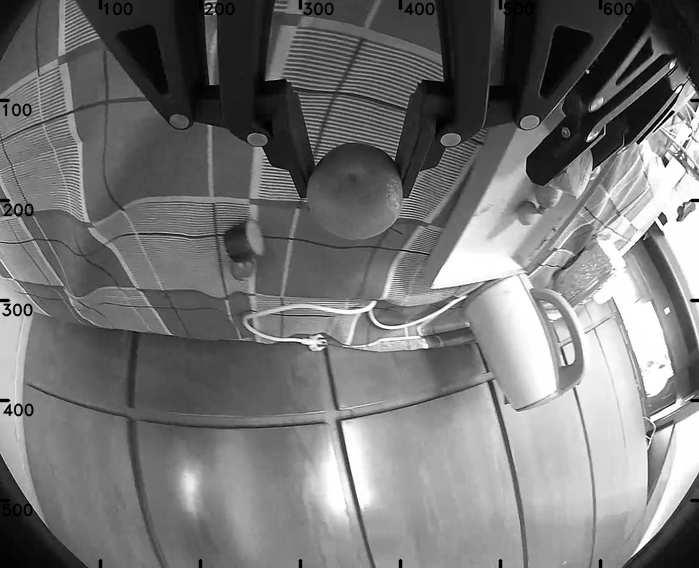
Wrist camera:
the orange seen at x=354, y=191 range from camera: 9.6 centimetres
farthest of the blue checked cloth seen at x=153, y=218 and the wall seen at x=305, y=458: the wall
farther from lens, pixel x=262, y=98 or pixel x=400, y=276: pixel x=400, y=276
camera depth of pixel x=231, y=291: 31.5 centimetres
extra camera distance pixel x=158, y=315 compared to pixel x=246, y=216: 10.3 centimetres
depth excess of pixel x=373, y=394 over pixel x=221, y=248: 21.6 centimetres
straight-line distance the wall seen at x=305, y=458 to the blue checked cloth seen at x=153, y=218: 42.4 centimetres
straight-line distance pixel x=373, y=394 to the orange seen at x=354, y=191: 46.7 centimetres
